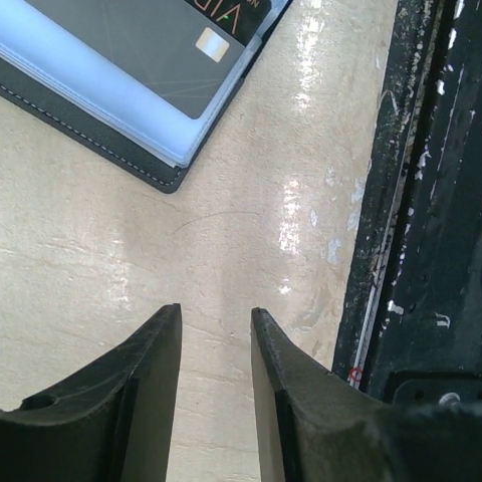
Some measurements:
From the middle of the image, which direction, right or left, should a sideways sweep go so that it reaches the border having never met the card holder at <1, 40>?
Answer: Right.
Starting at the middle of the photo, does the path to the black VIP card at <164, 42> head away from or towards the left border?
Answer: Towards.
Suppose the card holder at <1, 40> gets flicked horizontally so it crosses the whole picture before leaving. Does it go left or right?
Answer: Right.
